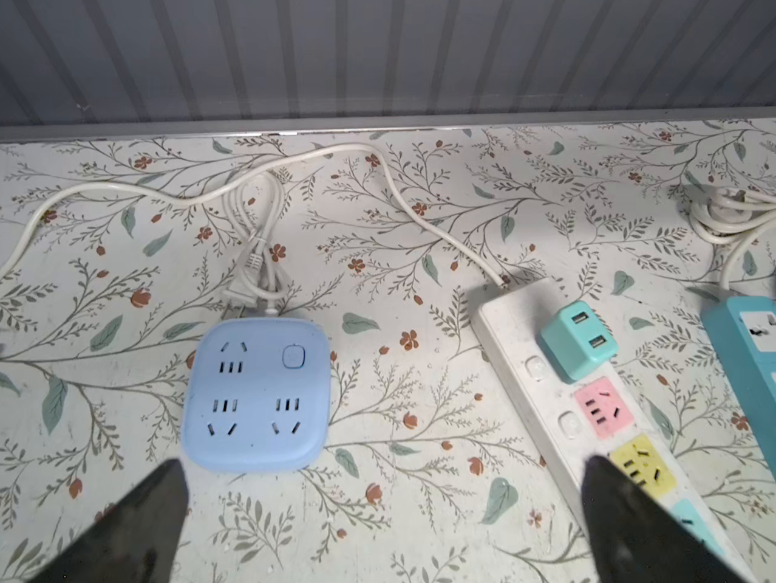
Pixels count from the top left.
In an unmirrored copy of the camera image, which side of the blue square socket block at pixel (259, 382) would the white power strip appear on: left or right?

right

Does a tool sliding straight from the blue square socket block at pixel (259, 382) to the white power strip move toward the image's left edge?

no

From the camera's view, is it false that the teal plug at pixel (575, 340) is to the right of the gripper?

no

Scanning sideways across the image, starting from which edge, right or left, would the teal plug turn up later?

left

